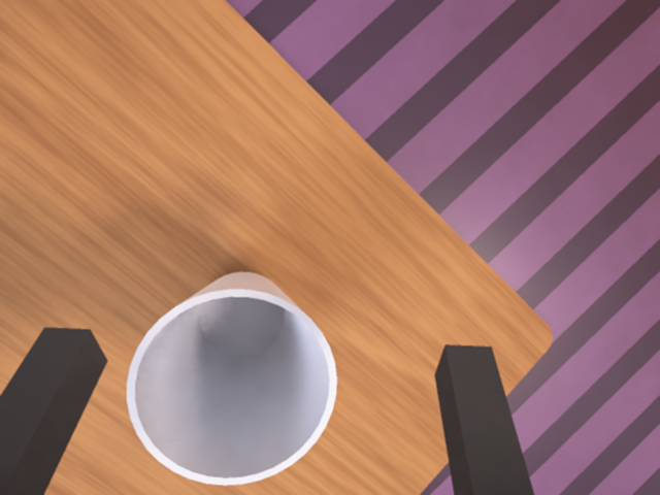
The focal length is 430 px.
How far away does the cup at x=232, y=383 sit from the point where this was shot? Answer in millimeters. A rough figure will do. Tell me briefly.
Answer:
251 millimetres or so.
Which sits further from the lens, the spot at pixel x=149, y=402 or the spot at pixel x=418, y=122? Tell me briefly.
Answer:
My answer is the spot at pixel x=418, y=122.
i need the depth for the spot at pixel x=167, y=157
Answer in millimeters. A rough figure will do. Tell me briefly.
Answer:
Depth: 263 millimetres.
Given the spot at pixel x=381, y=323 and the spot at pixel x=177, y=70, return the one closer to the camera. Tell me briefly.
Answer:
The spot at pixel x=177, y=70 is in front.
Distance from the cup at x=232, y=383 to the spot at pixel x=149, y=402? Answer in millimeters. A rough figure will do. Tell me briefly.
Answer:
About 72 millimetres apart.
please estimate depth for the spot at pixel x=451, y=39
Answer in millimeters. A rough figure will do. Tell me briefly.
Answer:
Depth: 285 millimetres.
